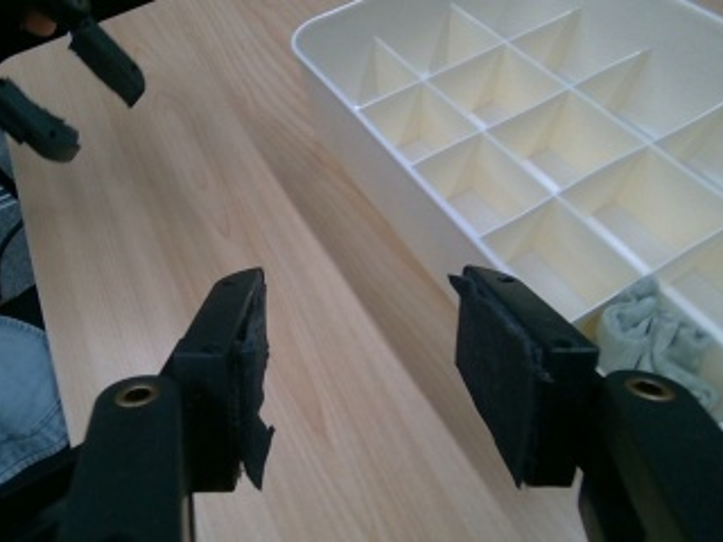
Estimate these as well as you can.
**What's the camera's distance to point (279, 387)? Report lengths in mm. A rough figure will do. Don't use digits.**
two hundred fifty-eight millimetres

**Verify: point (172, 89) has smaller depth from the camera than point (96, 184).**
no

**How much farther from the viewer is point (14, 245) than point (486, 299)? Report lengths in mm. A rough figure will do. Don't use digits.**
one thousand millimetres

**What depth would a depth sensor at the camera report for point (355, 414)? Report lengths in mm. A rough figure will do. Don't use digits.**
two hundred forty-nine millimetres

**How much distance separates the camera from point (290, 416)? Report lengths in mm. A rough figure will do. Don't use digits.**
two hundred fifty millimetres

